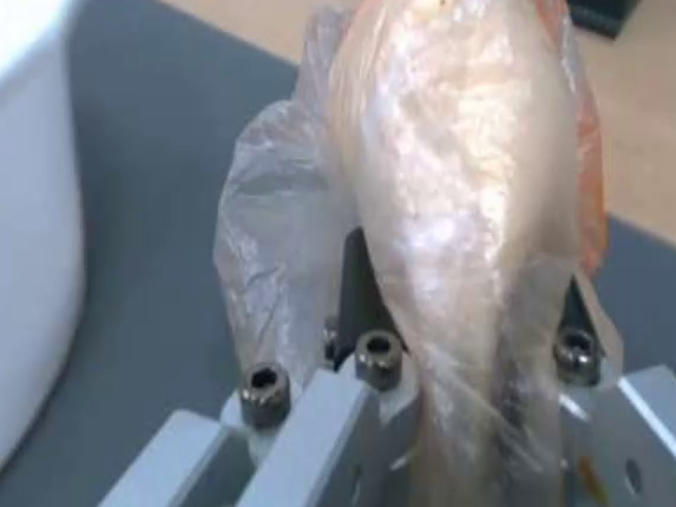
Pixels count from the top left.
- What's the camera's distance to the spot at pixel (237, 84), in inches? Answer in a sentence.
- The spot at pixel (237, 84) has a depth from the camera of 12.3 inches.
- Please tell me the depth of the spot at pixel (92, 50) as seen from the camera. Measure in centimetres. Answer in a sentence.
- The range from the camera to the spot at pixel (92, 50) is 34.1 centimetres.
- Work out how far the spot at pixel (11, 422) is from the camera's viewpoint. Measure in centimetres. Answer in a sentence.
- The camera is separated from the spot at pixel (11, 422) by 17.5 centimetres.
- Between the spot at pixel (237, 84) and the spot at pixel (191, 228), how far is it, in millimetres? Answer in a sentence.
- The vector from the spot at pixel (191, 228) to the spot at pixel (237, 84) has a length of 93 millimetres.
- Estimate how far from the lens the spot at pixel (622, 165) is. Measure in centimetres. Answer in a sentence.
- The camera sees the spot at pixel (622, 165) at a depth of 26.4 centimetres.
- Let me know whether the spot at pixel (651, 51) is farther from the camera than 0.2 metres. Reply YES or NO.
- YES
